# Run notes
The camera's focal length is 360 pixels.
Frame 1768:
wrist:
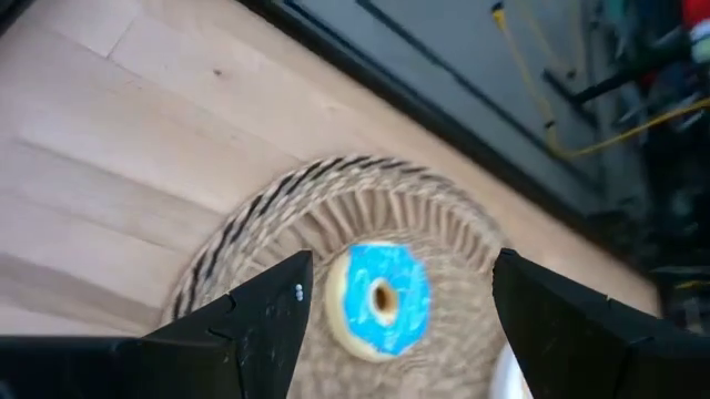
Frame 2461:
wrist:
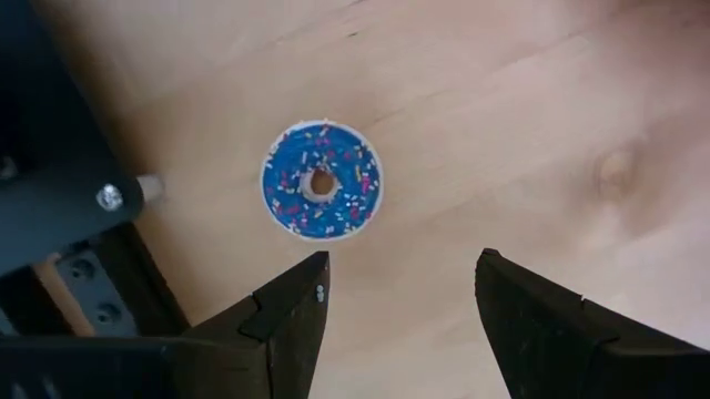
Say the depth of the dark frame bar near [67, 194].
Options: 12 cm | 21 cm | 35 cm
12 cm
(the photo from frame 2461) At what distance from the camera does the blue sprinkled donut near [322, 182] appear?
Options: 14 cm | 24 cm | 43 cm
14 cm
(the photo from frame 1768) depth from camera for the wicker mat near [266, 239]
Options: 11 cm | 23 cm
23 cm
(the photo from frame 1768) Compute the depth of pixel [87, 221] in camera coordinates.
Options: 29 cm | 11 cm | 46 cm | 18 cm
18 cm
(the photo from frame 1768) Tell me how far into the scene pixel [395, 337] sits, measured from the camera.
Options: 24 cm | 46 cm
24 cm
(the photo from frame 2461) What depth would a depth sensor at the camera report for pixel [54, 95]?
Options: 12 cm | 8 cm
12 cm
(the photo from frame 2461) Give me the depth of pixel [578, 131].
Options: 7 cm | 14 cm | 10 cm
14 cm
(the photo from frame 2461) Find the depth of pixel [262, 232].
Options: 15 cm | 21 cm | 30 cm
15 cm
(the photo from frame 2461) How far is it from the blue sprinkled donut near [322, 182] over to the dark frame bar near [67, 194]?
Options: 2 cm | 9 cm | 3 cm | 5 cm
9 cm
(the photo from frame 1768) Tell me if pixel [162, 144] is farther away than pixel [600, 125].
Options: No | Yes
No
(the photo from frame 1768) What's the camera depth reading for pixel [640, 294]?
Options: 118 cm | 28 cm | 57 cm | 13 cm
57 cm
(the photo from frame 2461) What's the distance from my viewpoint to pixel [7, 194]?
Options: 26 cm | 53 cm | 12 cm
12 cm
